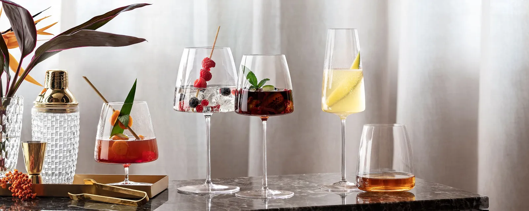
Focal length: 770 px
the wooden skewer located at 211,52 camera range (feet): 4
